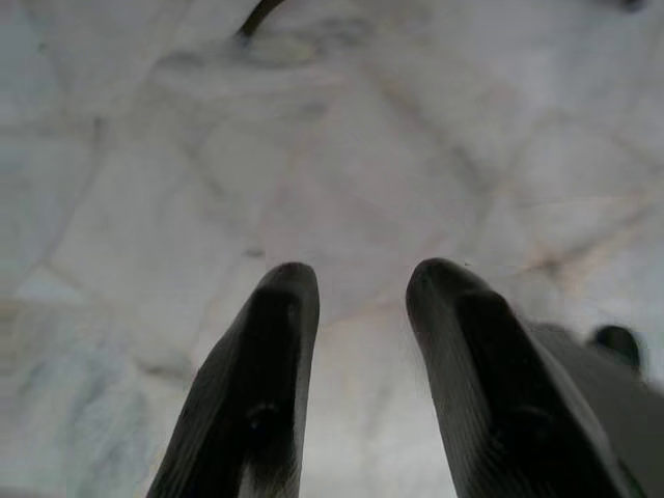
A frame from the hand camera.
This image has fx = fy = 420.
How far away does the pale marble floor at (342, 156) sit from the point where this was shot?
It's about 0.762 m away.
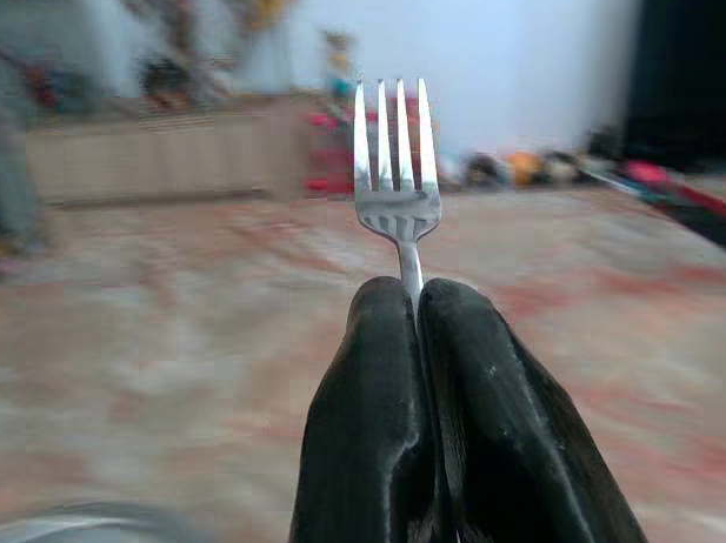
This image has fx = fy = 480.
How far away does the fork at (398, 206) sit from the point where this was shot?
It's about 0.125 m away.
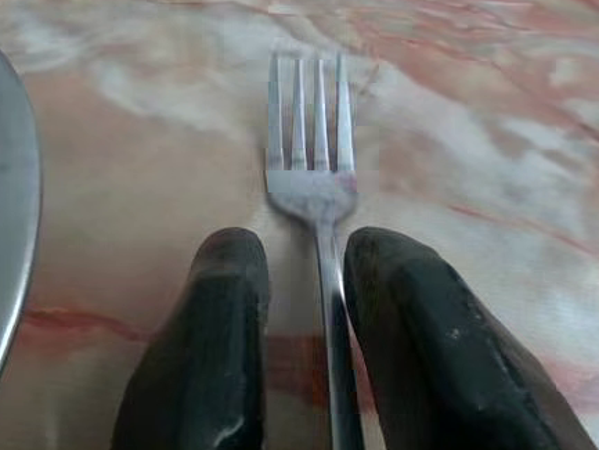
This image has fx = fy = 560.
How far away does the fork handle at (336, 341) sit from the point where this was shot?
It's about 0.108 m away.
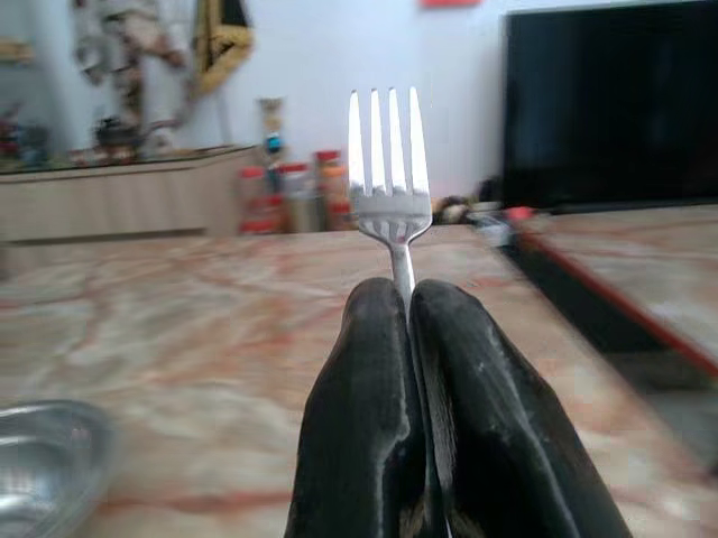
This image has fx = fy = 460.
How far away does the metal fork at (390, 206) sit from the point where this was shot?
It's about 0.125 m away.
